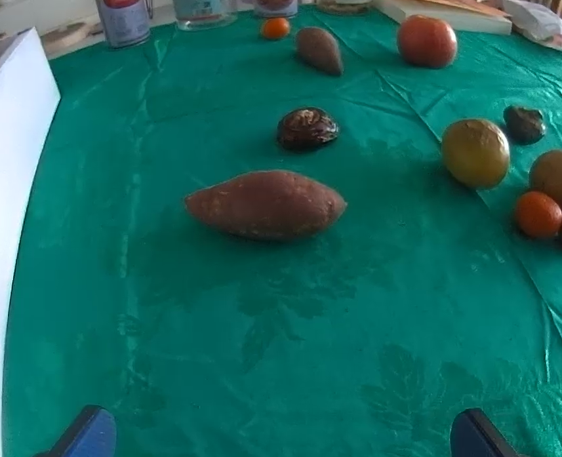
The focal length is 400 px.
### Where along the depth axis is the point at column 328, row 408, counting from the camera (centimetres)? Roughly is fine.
17

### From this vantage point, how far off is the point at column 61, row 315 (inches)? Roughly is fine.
8

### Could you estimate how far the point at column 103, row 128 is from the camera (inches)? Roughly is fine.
14

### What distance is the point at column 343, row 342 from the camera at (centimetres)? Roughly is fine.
19

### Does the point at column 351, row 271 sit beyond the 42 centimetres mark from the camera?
no

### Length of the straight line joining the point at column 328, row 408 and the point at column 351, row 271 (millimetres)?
81

